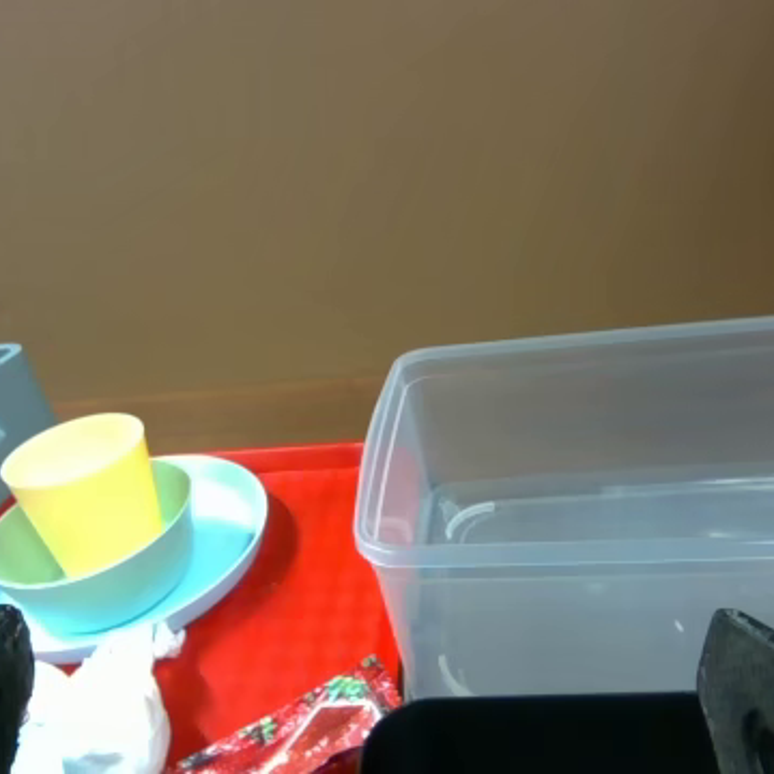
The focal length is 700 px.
(1) How far into the scene is the yellow cup, counting from the camera, in millimetres?
Solution: 349 mm
(2) open gripper how much for the yellow cup, in millimetres?
Solution: 66 mm
(3) How far do you reckon the pale blue plate at (226,491) is from the yellow cup at (78,471), in millimetres?
Solution: 115 mm
(4) Which is further off, the bowl at (87,603) or the pale blue plate?
Solution: the pale blue plate
